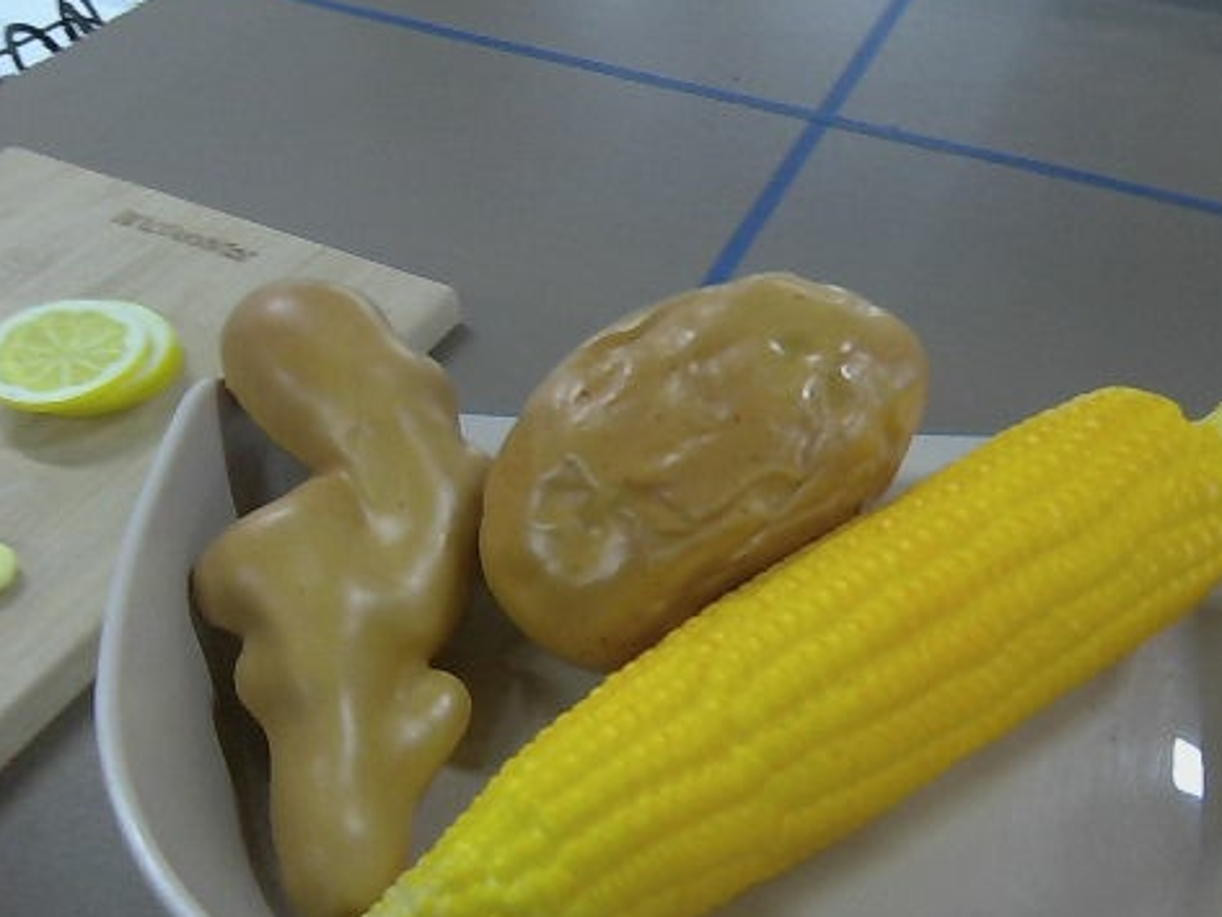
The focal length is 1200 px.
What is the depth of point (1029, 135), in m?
0.65
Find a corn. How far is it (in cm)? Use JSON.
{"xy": [801, 705], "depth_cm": 18.7}
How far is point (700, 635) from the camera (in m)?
0.20
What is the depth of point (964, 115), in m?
0.66
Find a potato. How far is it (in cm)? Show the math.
Position in the image: (736, 415)
Opposite edges: (613, 323), (768, 566)
Apparent size = sqrt((768 - 613)^2 + (566 - 323)^2) = 288 px
True size: about 5.7 cm
Depth = focal length * true size / apparent size = 1200 * 5.7 / 288 = 23.8 cm
